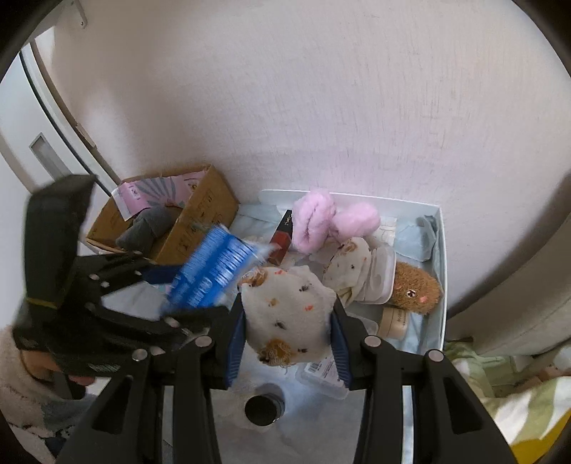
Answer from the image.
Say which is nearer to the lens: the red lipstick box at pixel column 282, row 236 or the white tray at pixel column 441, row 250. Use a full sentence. In the depth comparison of the red lipstick box at pixel column 282, row 236 and the white tray at pixel column 441, row 250, the closer one is the white tray.
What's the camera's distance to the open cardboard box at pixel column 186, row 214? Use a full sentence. The open cardboard box at pixel column 186, row 214 is at a depth of 26.5 centimeters.
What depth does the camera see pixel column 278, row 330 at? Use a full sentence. In this image, the depth of pixel column 278, row 330 is roughly 9.8 centimeters.
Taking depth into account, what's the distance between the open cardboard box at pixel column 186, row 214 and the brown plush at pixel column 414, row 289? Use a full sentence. The direct distance between the open cardboard box at pixel column 186, row 214 and the brown plush at pixel column 414, row 289 works out to 28.2 centimeters.
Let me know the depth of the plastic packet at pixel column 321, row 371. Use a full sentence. From the look of it, the plastic packet at pixel column 321, row 371 is 19.2 centimeters from the camera.
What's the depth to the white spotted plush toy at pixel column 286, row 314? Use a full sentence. The camera is separated from the white spotted plush toy at pixel column 286, row 314 by 9.8 centimeters.
